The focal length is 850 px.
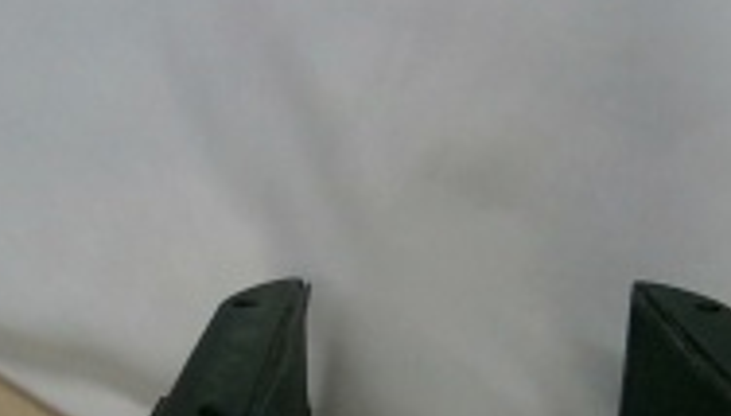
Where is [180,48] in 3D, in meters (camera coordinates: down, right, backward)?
(-0.028, -0.033, -0.156)

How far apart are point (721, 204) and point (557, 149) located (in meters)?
0.03

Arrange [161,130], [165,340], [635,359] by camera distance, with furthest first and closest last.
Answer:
[161,130] > [165,340] > [635,359]

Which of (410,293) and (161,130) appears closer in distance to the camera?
(410,293)

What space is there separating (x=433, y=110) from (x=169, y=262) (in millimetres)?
50

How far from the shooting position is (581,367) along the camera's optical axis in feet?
0.32

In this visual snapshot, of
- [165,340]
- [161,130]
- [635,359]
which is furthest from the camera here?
[161,130]

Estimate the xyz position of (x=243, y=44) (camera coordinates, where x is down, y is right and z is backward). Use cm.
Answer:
(-2.9, -2.2, -15.6)

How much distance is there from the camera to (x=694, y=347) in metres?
0.08

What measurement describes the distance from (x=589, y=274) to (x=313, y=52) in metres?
0.06

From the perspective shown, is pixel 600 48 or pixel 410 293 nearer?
pixel 410 293

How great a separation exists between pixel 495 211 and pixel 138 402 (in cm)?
6.1

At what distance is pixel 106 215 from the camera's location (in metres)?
0.14

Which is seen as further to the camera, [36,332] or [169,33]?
[169,33]

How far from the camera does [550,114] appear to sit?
0.467ft

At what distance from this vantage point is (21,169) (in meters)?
0.14

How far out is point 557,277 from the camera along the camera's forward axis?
0.12 meters

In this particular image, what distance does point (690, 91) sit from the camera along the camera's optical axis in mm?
143

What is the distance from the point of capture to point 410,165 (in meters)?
0.14

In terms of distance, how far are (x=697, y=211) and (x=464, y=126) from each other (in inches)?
1.56

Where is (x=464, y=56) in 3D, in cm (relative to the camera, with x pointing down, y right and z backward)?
(-2.6, 1.7, -15.0)

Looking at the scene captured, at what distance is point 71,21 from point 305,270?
70mm

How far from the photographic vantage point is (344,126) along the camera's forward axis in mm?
144
